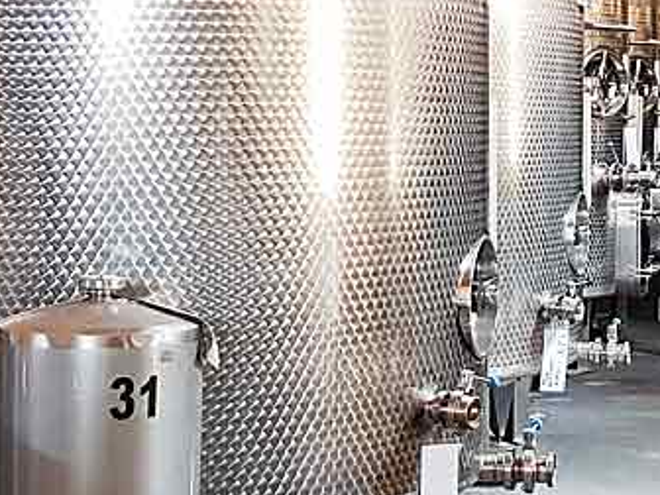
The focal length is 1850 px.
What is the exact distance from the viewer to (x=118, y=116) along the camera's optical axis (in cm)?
319

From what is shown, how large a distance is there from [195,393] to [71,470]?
23 centimetres

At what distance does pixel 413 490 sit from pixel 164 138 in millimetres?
837

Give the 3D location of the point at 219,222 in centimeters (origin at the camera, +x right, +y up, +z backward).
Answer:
(-19, 4, -321)

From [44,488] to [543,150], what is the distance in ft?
10.6

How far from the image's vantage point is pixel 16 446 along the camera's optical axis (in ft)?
9.06

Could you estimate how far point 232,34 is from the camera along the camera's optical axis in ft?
10.5

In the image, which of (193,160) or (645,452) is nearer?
(193,160)

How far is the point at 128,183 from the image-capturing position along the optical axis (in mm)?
3185

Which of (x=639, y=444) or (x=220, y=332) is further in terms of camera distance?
(x=639, y=444)

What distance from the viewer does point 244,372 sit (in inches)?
128

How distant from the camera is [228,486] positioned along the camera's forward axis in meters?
3.27

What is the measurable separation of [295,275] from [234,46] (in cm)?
41

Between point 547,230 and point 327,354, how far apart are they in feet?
8.43

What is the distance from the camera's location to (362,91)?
132 inches

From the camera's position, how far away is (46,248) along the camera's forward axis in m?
3.20

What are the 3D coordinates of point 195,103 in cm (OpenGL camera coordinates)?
(-23, 25, -320)

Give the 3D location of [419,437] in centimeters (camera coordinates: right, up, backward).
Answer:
(17, -36, -350)

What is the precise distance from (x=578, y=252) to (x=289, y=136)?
9.80ft

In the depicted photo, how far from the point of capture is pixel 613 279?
6.65 m
